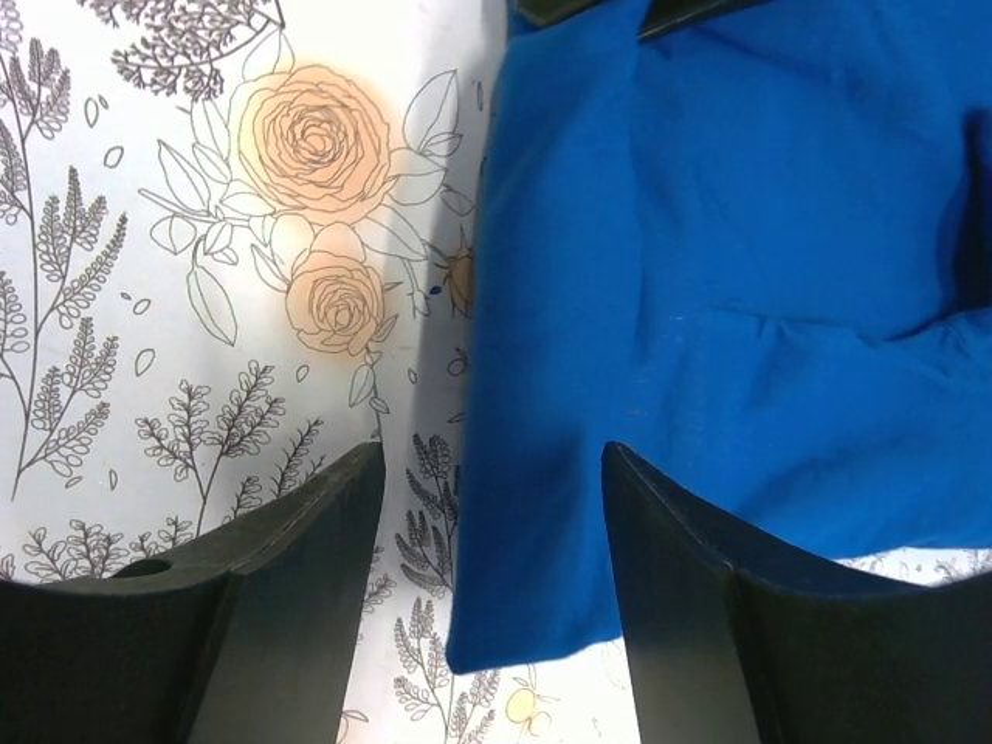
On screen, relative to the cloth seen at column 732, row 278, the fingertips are lower.
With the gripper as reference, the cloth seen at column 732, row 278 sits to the right.
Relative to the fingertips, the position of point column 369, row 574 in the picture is lower.
